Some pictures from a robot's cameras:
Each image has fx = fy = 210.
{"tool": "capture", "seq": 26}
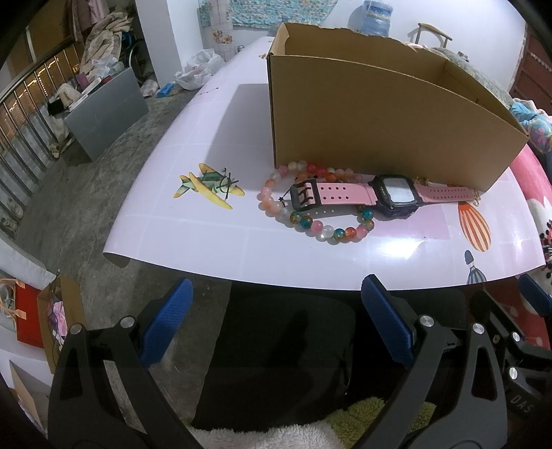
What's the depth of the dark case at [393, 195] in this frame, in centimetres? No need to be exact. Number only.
16
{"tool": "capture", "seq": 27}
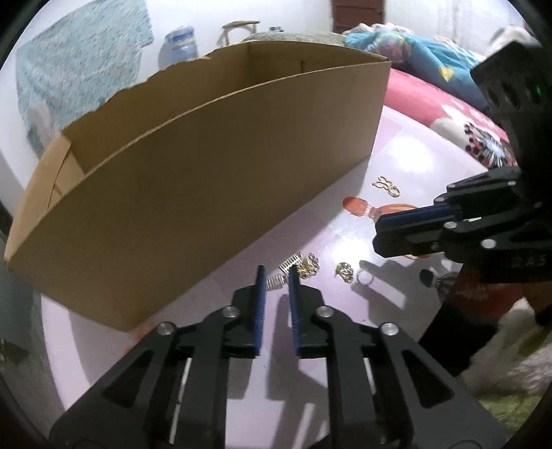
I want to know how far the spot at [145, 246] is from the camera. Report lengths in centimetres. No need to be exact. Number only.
9
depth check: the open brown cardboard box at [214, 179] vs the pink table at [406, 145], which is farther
pink table
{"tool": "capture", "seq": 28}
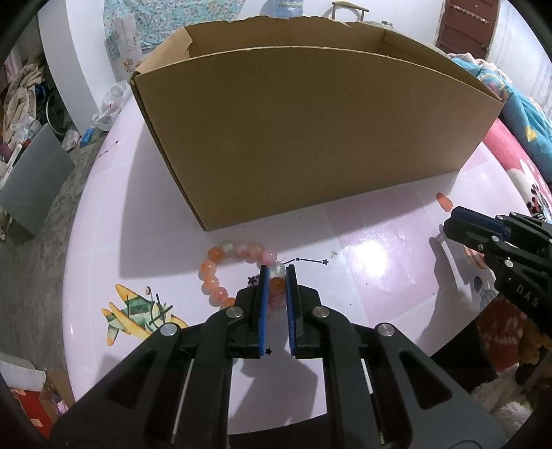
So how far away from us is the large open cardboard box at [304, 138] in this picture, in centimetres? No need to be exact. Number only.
9
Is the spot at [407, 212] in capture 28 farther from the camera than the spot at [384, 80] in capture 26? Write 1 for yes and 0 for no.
1
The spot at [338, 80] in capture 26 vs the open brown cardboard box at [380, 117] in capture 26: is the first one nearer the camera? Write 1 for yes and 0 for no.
1
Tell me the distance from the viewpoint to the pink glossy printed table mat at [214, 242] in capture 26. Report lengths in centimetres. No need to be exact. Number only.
16
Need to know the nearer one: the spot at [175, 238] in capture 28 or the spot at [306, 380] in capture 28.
spot at [306, 380] in capture 28
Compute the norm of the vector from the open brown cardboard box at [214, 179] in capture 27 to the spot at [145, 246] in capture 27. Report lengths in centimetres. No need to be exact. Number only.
5
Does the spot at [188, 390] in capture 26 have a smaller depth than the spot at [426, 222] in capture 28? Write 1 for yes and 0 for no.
0
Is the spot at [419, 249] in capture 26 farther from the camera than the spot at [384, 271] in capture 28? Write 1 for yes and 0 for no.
1
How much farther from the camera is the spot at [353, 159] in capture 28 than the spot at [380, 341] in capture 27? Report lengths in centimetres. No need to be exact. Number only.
6
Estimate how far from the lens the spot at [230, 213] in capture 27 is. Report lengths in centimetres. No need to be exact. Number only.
12
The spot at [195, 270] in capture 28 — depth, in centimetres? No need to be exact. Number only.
13
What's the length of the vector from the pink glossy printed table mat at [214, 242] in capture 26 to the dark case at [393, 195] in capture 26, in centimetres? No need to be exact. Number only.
16
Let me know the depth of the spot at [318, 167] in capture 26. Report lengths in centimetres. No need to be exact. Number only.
18
